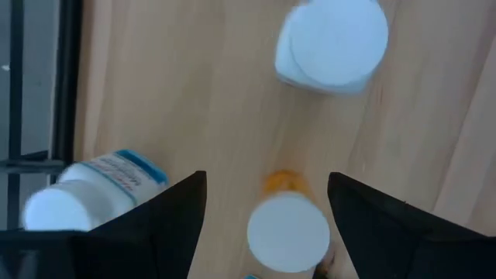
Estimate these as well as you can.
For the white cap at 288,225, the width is 43mm.
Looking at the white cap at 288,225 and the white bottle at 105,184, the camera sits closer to the white cap.
